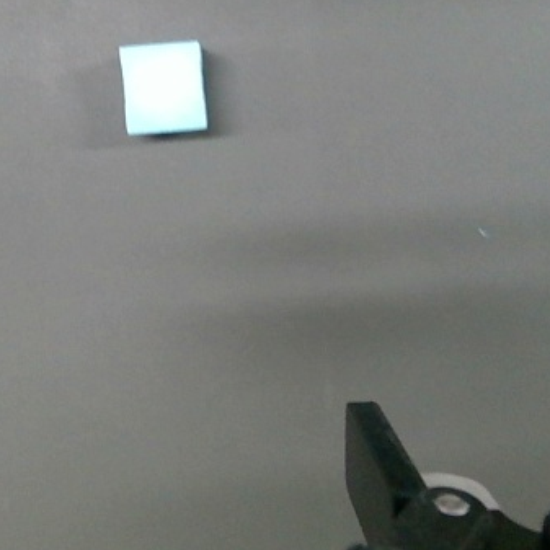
What gripper opening do I need for the light sky-blue foam-like cube?
Answer:
around 5.8 centimeters
Depth estimate for the light sky-blue foam-like cube, please.
Answer:
around 47.1 centimeters
